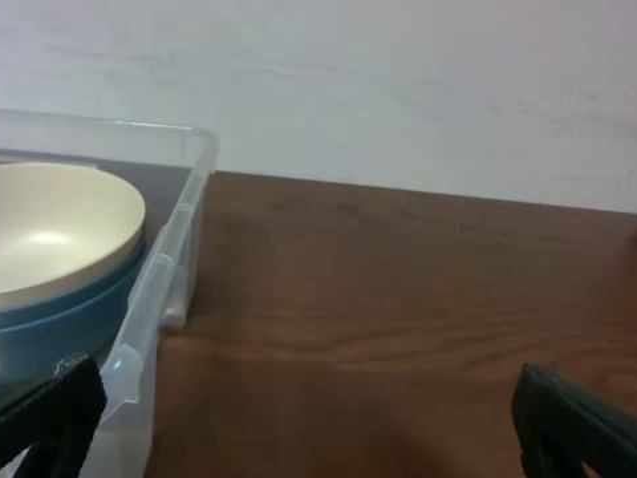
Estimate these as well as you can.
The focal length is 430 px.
Between the blue bowl seen at (0, 337) and pixel (396, 413), how much farther out is the latter? (in centimeters)

about 9 centimetres

Let me know the depth of pixel (231, 121). (in centimeters)

about 56 centimetres

Pixel (412, 266) is how far from the camera? (in centimeters)

about 46 centimetres

Tell me the distance from the viewpoint to pixel (102, 183). (in centimeters)

about 31 centimetres

